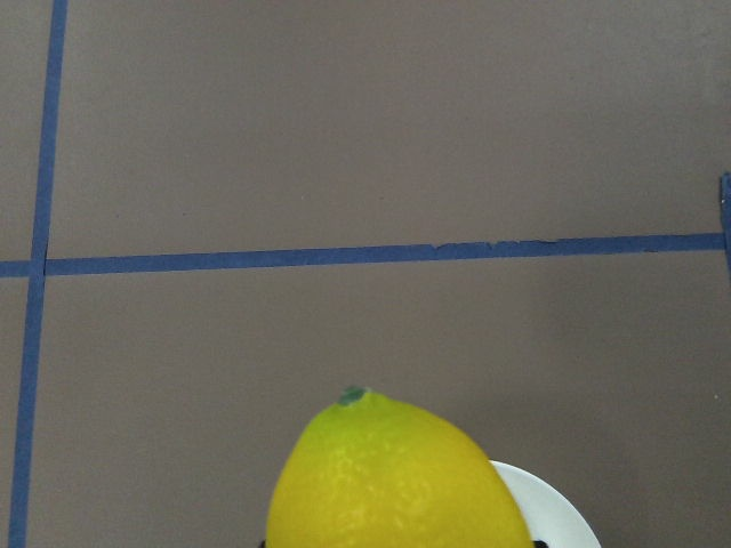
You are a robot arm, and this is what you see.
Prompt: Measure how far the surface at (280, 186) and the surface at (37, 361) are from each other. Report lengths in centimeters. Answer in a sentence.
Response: They're about 17.7 centimetres apart.

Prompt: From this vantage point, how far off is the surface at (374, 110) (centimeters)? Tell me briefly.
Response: Close to 32.6 centimetres.

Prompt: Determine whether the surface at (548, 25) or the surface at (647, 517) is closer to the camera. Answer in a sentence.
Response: Pretty sure it's the surface at (647, 517).

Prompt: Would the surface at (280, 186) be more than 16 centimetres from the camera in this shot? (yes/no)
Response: yes

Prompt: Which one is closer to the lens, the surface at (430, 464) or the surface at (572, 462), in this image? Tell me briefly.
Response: The surface at (430, 464), by the look of it.

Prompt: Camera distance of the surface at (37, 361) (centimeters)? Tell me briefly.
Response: Somewhere near 31.2 centimetres.

